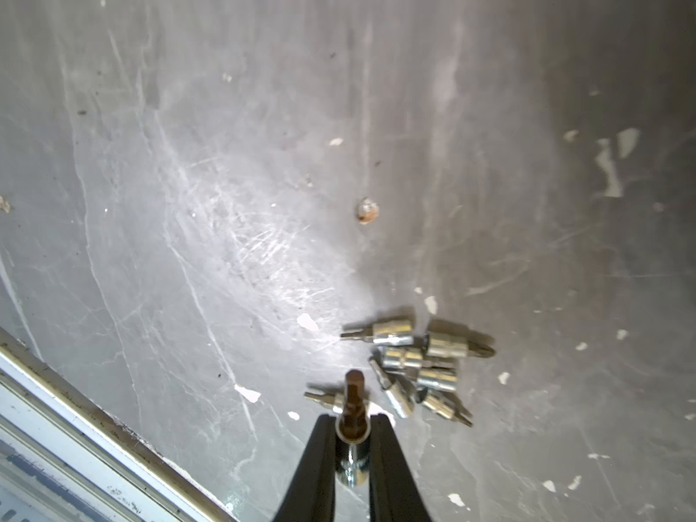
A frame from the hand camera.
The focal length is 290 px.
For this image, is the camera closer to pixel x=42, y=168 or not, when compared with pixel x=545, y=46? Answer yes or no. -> No
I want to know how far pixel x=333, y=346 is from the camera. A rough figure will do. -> 15 centimetres
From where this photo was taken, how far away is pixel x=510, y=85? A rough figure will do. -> 11 centimetres
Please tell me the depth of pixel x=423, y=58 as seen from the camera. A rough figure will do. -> 11 centimetres
